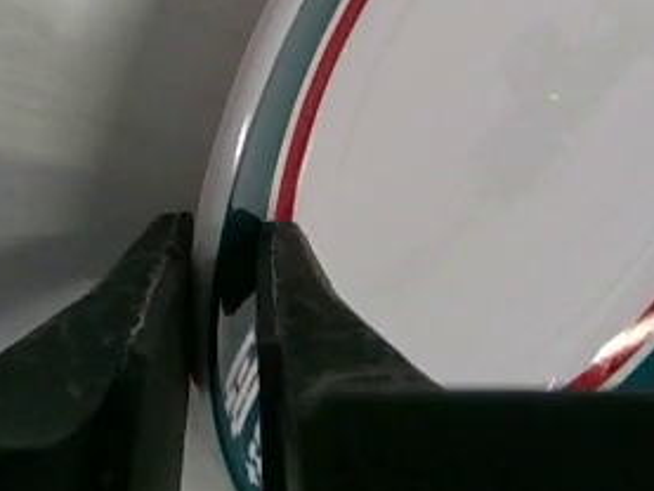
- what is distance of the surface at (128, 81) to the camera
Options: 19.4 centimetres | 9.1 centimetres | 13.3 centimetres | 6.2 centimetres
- 13.3 centimetres
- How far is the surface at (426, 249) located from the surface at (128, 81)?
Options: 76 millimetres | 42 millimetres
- 76 millimetres
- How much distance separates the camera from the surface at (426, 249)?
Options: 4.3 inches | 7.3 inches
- 7.3 inches
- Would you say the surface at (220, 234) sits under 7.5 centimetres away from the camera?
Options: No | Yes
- No
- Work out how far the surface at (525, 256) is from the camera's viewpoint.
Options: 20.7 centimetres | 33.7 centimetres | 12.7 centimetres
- 20.7 centimetres
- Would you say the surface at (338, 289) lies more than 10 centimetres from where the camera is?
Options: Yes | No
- Yes
